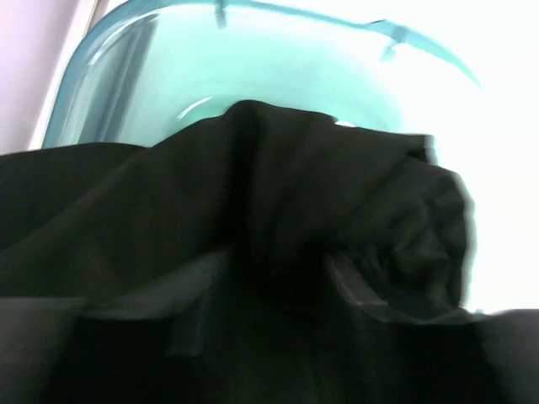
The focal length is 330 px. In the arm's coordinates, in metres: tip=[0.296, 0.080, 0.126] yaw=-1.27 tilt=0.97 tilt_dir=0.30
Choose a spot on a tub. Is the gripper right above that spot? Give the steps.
Tub: at (278, 67)
Going straight down, the gripper lands at: (275, 244)
Gap right in the picture ≈ 0.001 m
Gap up in the picture ≈ 0.125 m
Picture right, in the arm's axes = (cos(yaw), sin(yaw)) = (cos(-1.27), sin(-1.27)) = (0.296, -0.955)
Picture up, in the arm's axes = (-sin(yaw), cos(yaw)) = (0.955, 0.296)
Move = gap right × picture right + gap up × picture up = 0.001 × (0.296, -0.955) + 0.125 × (0.955, 0.296) = (0.120, 0.036) m
Target = tip + move = (0.296, 0.080) + (0.120, 0.036) = (0.416, 0.116) m
Length of the move = √(0.120² + 0.036²) = 0.125 m
Lined up (within 0.02 m)? 0.125 ≥ 0.02, so no
